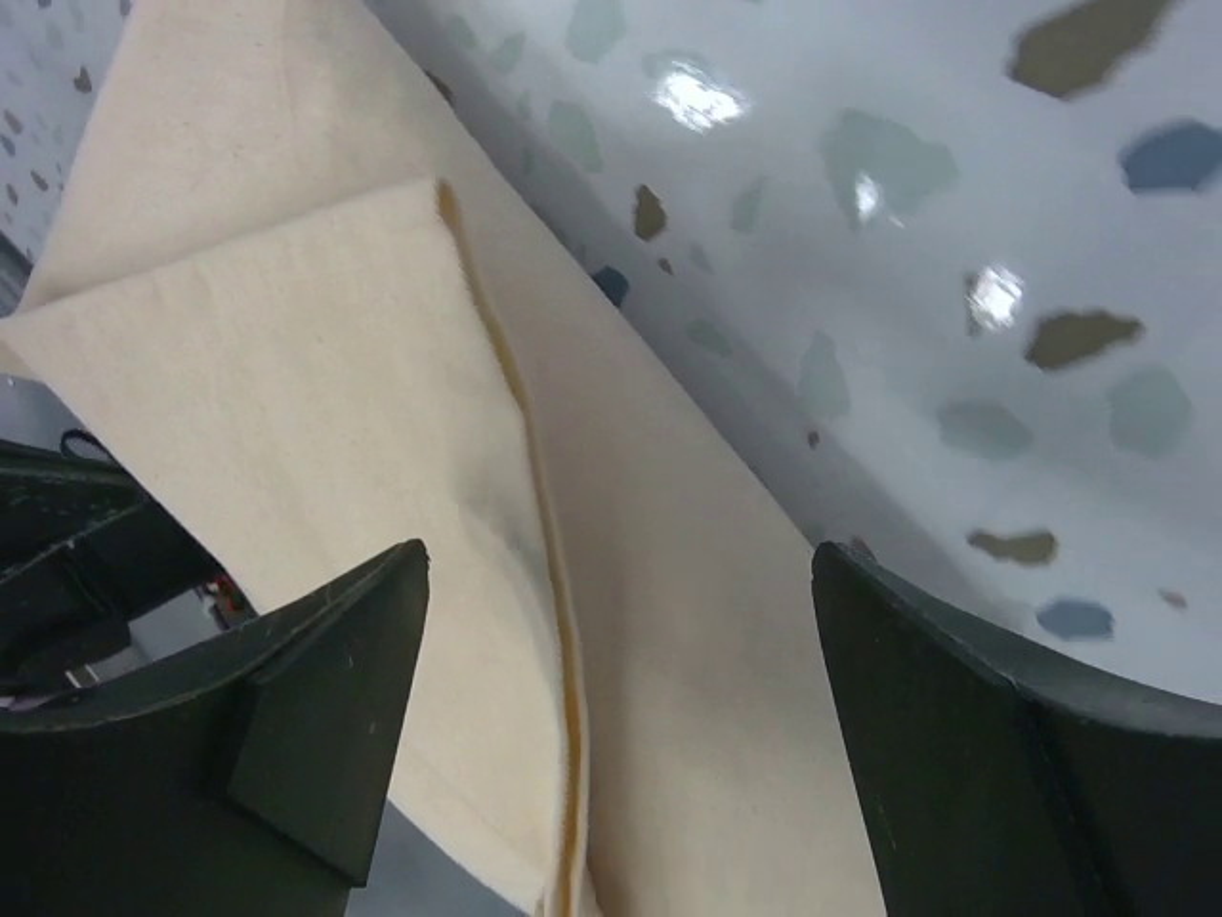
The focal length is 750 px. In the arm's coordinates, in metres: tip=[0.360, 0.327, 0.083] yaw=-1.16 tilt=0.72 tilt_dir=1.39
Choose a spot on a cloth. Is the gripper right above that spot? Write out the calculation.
Cloth: pixel (337, 367)
Going straight down, the gripper lands at: (712, 486)
Offset right in the picture ~ -0.077 m
Offset up in the picture ~ 0.025 m
Picture right, in the arm's axes = (cos(yaw), sin(yaw)) = (cos(-1.16), sin(-1.16)) = (0.399, -0.917)
Picture up, in the arm's axes = (-sin(yaw), cos(yaw)) = (0.917, 0.399)
Move = offset right * picture right + offset up * picture up = -0.077 * (0.399, -0.917) + 0.025 * (0.917, 0.399) = (-0.008, 0.081) m
New position = tip + move = (0.360, 0.327) + (-0.008, 0.081) = (0.352, 0.408) m
Distance to move = sqrt((-0.008)**2 + 0.081**2) = 0.081 m
Lined up (within 0.02 m)? 0.081 >= 0.02, so no
